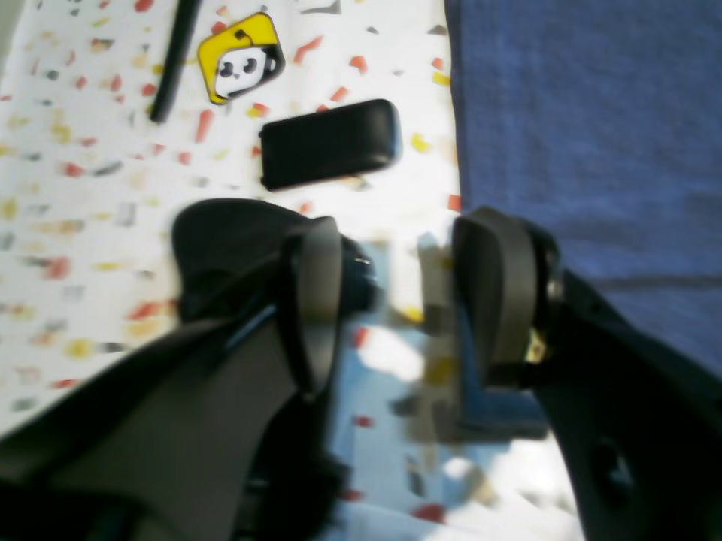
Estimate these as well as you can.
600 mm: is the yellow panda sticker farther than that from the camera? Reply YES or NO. NO
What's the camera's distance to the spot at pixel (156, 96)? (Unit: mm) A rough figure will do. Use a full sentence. The spot at pixel (156, 96) is at a depth of 267 mm.
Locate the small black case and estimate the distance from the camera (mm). (329, 143), 211 mm
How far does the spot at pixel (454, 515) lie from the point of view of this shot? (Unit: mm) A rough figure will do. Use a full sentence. From where the picture was taken, the spot at pixel (454, 515) is about 156 mm away.
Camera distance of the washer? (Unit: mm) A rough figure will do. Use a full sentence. No washer in view, so I can't say.
